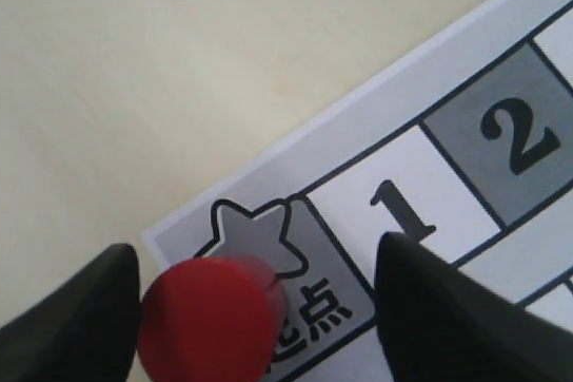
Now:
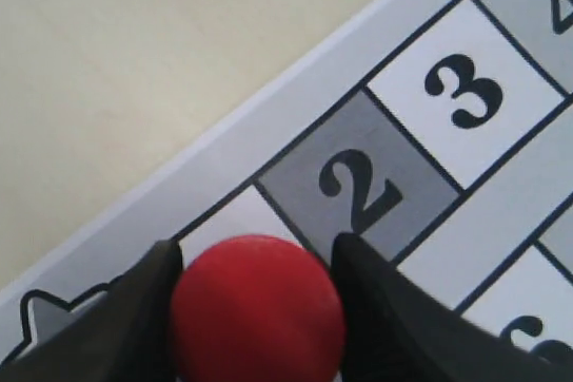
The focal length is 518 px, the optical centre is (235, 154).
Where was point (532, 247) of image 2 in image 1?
out of view
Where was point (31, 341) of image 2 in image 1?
[219, 240]
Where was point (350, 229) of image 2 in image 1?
[508, 170]
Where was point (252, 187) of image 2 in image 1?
[417, 126]
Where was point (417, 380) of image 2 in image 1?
on the gripper
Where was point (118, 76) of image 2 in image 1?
[296, 20]
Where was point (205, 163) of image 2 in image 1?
[374, 102]
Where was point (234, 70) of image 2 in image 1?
[404, 19]
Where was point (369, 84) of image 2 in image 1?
[535, 39]
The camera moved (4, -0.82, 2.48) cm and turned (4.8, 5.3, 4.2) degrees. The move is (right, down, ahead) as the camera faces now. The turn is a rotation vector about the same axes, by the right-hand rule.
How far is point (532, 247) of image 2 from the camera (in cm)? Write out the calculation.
In image 1: out of view, so can't triangulate
Depth by eye ~ 15.0 cm
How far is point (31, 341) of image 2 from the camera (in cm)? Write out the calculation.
In image 1: (219, 240)
Lens distortion: small
Without the rotation = (219, 240) rotated by (-4.8, -5.3, -4.2) degrees = (178, 289)
Disparity in x = 178 - 31 = 147 px
Pixels from centre = 178 - 235 = -57 px
Depth = (focal length * move right - pixels from centre * move ahead) / disparity = (518 * 4 - (-57) * 2.48) / 147 = (2072 - (-141.36)) / 147 = 2213.36 / 147 = 15.1 cm
